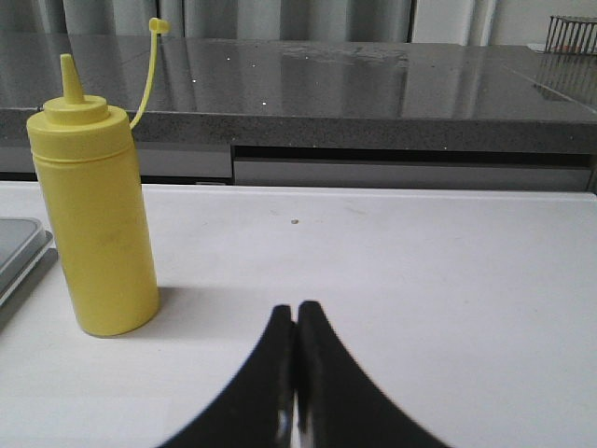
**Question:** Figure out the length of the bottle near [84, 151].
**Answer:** about 20.0 centimeters

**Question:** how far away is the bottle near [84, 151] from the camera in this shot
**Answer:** about 28.4 centimeters

